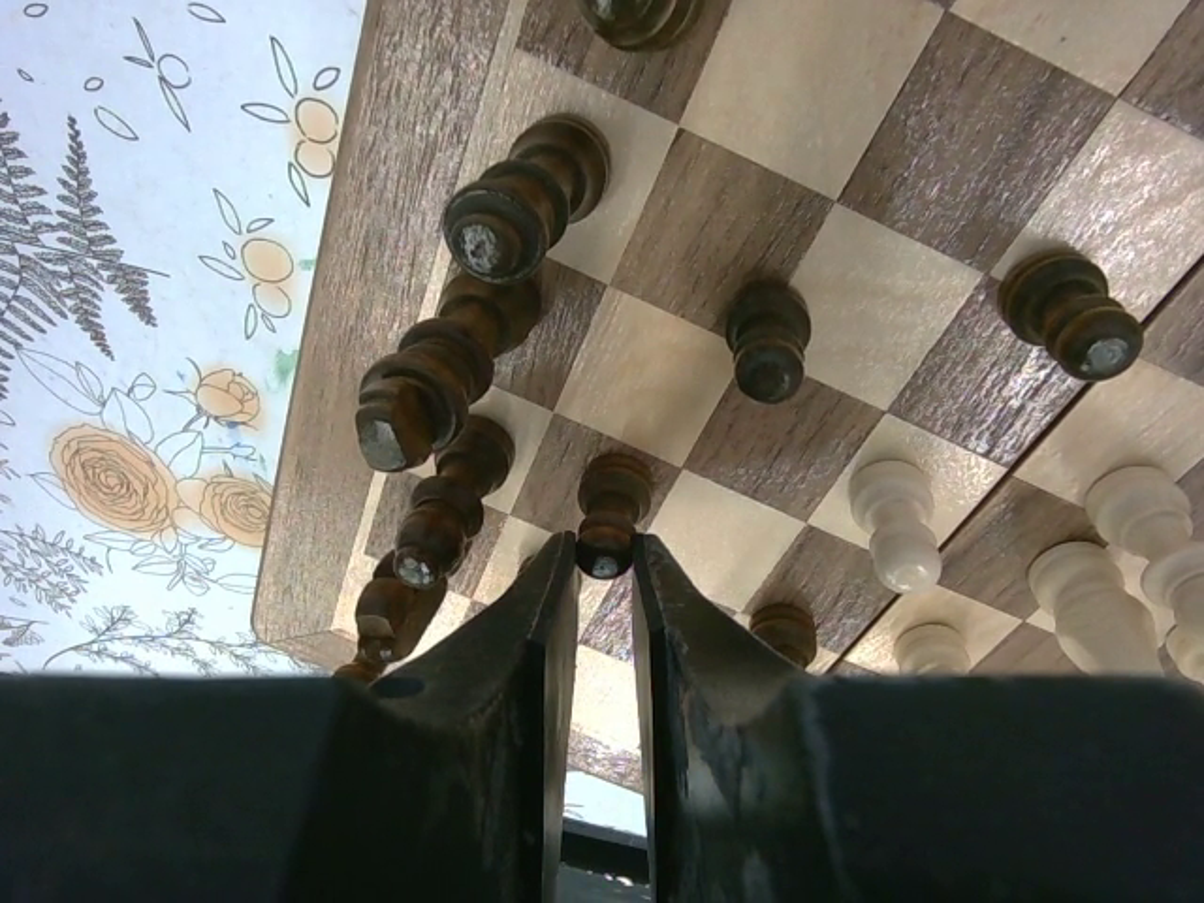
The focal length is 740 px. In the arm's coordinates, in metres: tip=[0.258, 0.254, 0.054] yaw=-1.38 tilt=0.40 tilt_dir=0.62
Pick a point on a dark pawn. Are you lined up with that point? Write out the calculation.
Dark pawn: pixel (614, 491)
Spot straight below the gripper: (600, 555)
Error right in the image: about 0.000 m
Error up in the image: about 0.007 m
Image right, in the arm's axes = (cos(yaw), sin(yaw)) = (cos(-1.38), sin(-1.38)) = (0.190, -0.982)
Image up, in the arm's axes = (-sin(yaw), cos(yaw)) = (0.982, 0.190)
Move = error right * image right + error up * image up = 0.000 * (0.190, -0.982) + 0.007 * (0.982, 0.190) = (0.007, 0.001) m
Target = tip + move = (0.258, 0.254) + (0.007, 0.001) = (0.265, 0.255) m
Distance to move = sqrt(0.007^2 + 0.001^2) = 0.007 m
Lined up (within 0.02 m)? 0.007 < 0.02, so yes
